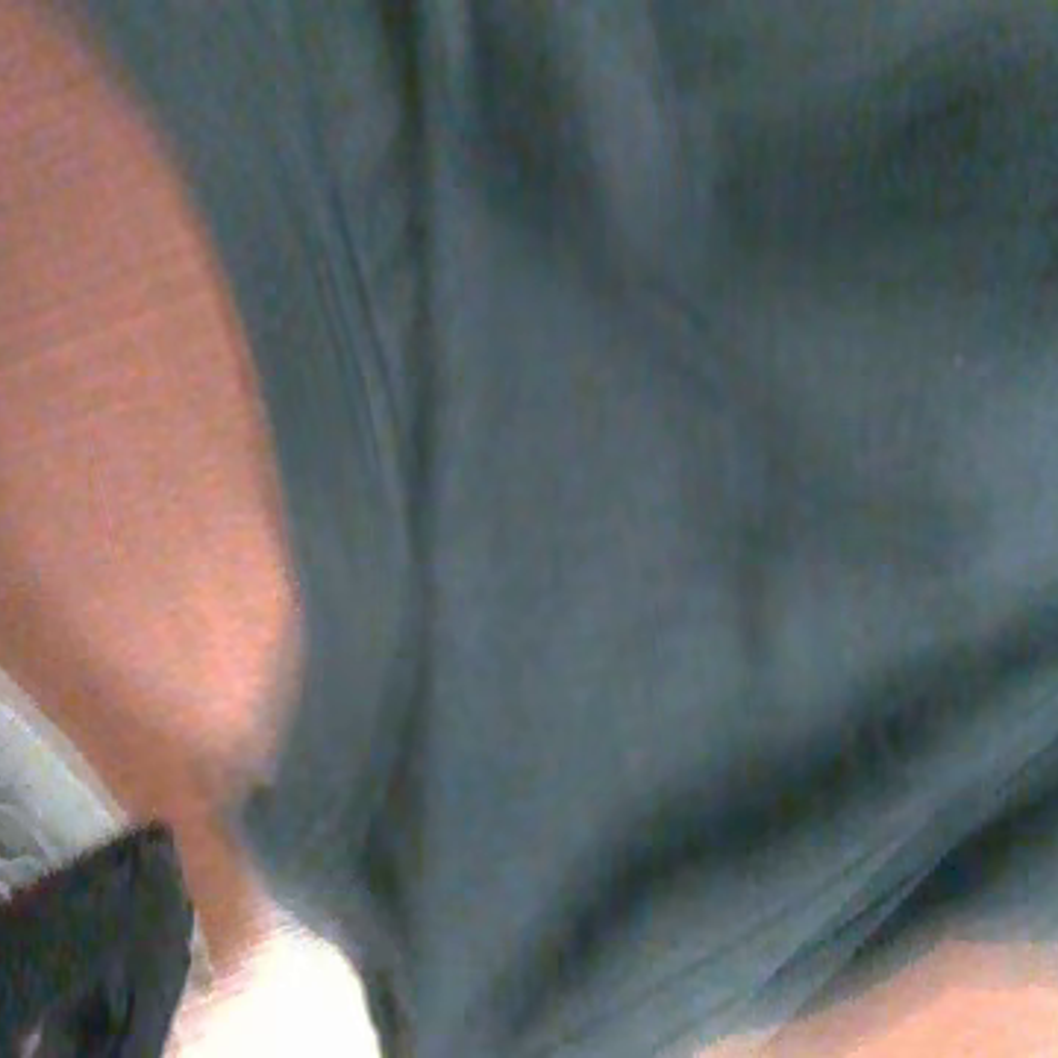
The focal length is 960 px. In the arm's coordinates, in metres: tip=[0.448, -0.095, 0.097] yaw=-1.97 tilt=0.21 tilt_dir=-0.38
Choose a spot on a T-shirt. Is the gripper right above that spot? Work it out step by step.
T-shirt: pixel (930, 371)
Where the gripper would land: (654, 569)
Offset right in the image ≈ 0.054 m
Offset up in the image ≈ 0.041 m
Image right, in the arm's axes = (cos(yaw), sin(yaw)) = (cos(-1.97), sin(-1.97)) = (-0.389, -0.921)
Image up, in the arm's axes = (-sin(yaw), cos(yaw)) = (0.921, -0.389)
Move = offset right · image right + offset up · image up = 0.054 · (-0.389, -0.921) + 0.041 · (0.921, -0.389) = (0.017, -0.066) m
New position = tip + move = (0.448, -0.095) + (0.017, -0.066) = (0.465, -0.161) m
Distance to move = √(0.017² + (-0.066)²) = 0.068 m
Lined up (within 0.02 m)? 0.068 ≥ 0.02, so no
